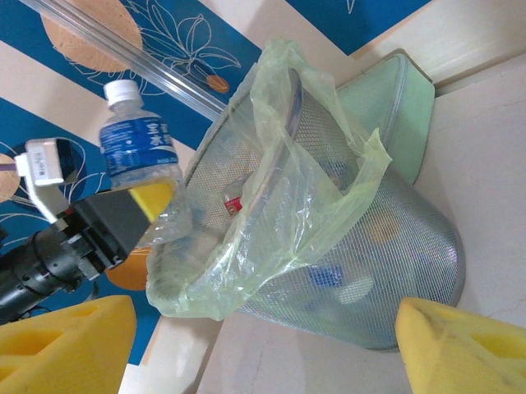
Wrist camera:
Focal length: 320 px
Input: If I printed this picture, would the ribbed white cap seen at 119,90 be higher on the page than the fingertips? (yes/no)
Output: Yes.
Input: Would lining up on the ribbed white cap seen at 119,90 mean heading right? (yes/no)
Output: no
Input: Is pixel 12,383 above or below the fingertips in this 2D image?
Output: In the 2D image, pixel 12,383 is below the fingertips.
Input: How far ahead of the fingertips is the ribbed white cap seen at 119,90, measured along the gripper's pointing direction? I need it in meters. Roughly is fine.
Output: I'd say 0.25 m.
